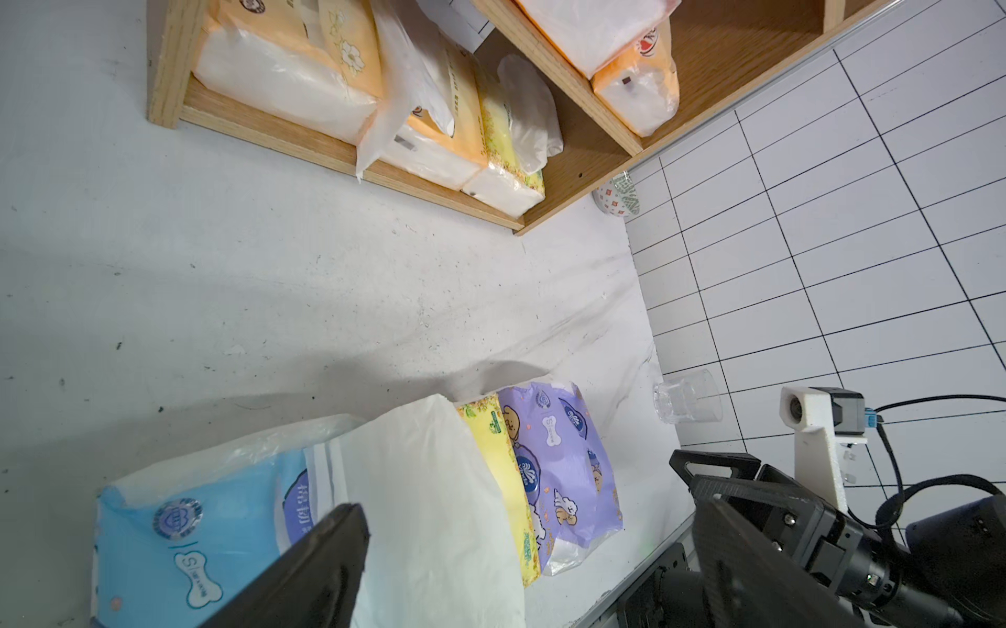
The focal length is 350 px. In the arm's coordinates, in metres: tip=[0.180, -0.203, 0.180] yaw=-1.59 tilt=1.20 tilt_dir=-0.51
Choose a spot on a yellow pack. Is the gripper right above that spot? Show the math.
Yellow pack: at (480, 413)
Where the gripper would land: (280, 516)
Gap right in the picture ~ 0.091 m
Gap up in the picture ~ 0.060 m
Picture right, in the arm's axes = (cos(yaw), sin(yaw)) = (cos(-1.59), sin(-1.59)) = (-0.019, -1.000)
Picture up, in the arm's axes = (-sin(yaw), cos(yaw)) = (1.000, -0.019)
Move = gap right * picture right + gap up * picture up = 0.091 * (-0.019, -1.000) + 0.060 * (1.000, -0.019) = (0.058, -0.092) m
New position = tip + move = (0.180, -0.203) + (0.058, -0.092) = (0.238, -0.295) m
Length of the move = sqrt(0.058**2 + (-0.092)**2) = 0.109 m
Lined up (within 0.02 m)? 0.109 >= 0.02, so no
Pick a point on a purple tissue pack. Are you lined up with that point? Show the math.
Purple tissue pack: at (564, 465)
Where the gripper would land: (280, 516)
Gap right in the picture ~ 0.169 m
Gap up in the picture ~ 0.033 m
Picture right, in the arm's axes = (cos(yaw), sin(yaw)) = (cos(-1.59), sin(-1.59)) = (-0.019, -1.000)
Picture up, in the arm's axes = (-sin(yaw), cos(yaw)) = (1.000, -0.019)
Move = gap right * picture right + gap up * picture up = 0.169 * (-0.019, -1.000) + 0.033 * (1.000, -0.019) = (0.030, -0.170) m
New position = tip + move = (0.180, -0.203) + (0.030, -0.170) = (0.210, -0.373) m
Length of the move = sqrt(0.030**2 + (-0.170)**2) = 0.173 m
Lined up (within 0.02 m)? 0.173 >= 0.02, so no
